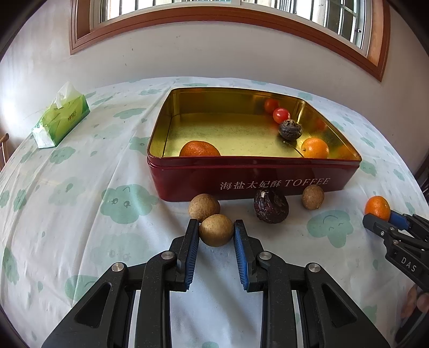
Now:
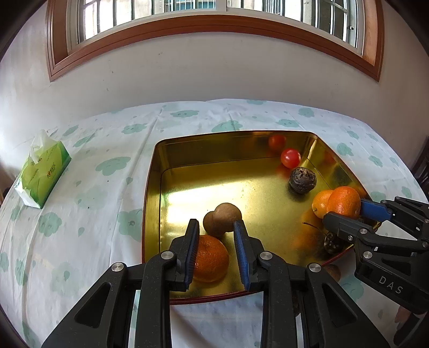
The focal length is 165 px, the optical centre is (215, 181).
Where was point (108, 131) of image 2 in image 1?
[126, 93]
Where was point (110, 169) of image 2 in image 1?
[127, 115]
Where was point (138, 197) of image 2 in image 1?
[149, 130]
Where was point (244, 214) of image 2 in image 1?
[237, 143]
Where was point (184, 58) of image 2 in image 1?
[199, 42]
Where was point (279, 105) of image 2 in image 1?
[280, 88]
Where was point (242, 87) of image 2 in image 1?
[249, 72]
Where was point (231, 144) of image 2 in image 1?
[231, 98]
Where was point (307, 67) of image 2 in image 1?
[311, 60]
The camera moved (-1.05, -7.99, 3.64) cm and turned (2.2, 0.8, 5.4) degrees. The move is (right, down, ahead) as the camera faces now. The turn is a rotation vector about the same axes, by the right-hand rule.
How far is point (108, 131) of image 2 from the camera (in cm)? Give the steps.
Same point in image 1: (126, 93)
Lens distortion: too large to triangulate
Depth by eye ≈ 32.7 cm
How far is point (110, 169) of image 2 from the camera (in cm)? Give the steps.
Same point in image 1: (127, 115)
Lens distortion: too large to triangulate
Depth by eye ≈ 23.0 cm
